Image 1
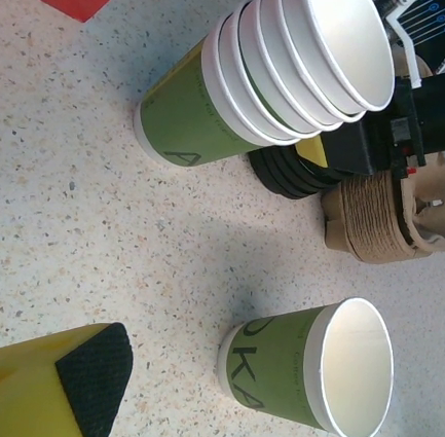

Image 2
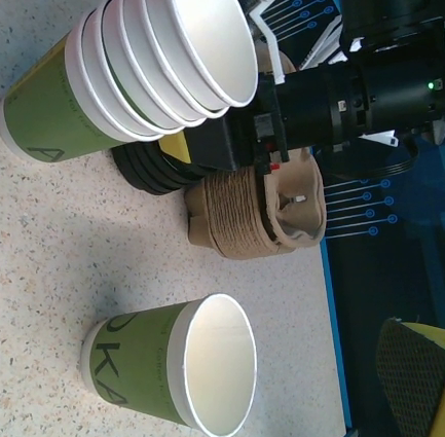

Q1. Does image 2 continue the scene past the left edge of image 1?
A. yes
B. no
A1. B. no

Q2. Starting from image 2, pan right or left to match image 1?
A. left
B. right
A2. A. left

